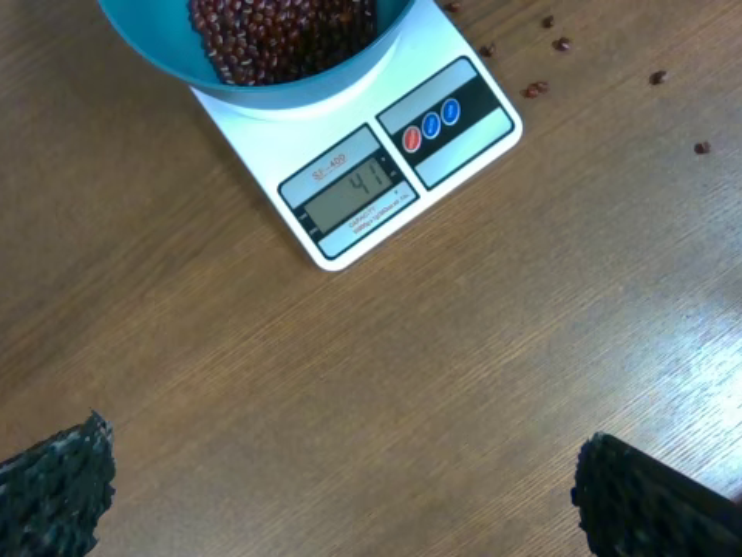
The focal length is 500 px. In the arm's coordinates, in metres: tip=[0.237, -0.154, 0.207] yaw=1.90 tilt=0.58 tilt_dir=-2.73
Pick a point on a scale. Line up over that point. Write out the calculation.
Scale: at (357, 157)
Going straight down, the gripper lands at: (369, 376)
Error right in the picture ≈ -0.007 m
Error up in the picture ≈ 0.131 m
Picture right, in the arm's axes = (cos(yaw), sin(yaw)) = (cos(1.90), sin(1.90)) = (-0.323, 0.946)
Picture up, in the arm's axes = (-sin(yaw), cos(yaw)) = (-0.946, -0.323)
Move = error right × picture right + error up × picture up = -0.007 × (-0.323, 0.946) + 0.131 × (-0.946, -0.323) = (-0.122, -0.049) m
New position = tip + move = (0.237, -0.154) + (-0.122, -0.049) = (0.115, -0.203) m
Distance to move = √((-0.122)² + (-0.049)²) = 0.131 m
Already lined up (within 0.02 m)? 0.131 ≥ 0.02, so no
